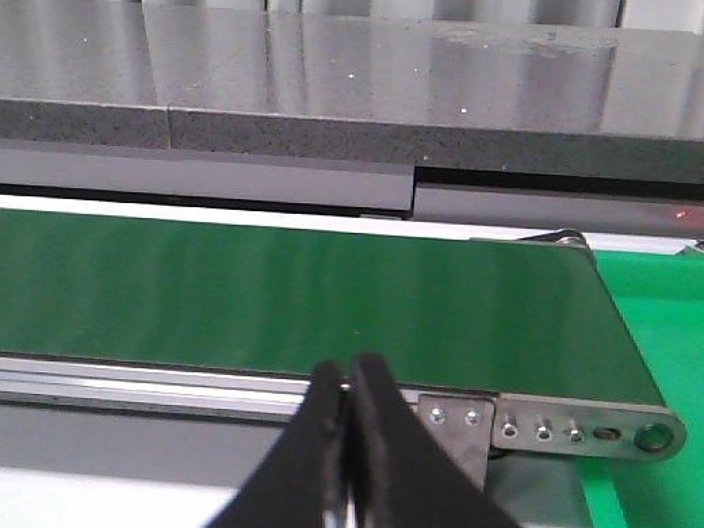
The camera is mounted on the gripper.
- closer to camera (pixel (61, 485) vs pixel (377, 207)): pixel (61, 485)
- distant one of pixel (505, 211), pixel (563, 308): pixel (505, 211)
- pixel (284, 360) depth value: 316 mm
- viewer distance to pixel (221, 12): 1076 mm
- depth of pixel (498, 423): 303 mm
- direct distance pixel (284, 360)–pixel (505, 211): 363 mm
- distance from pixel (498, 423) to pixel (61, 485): 215 mm
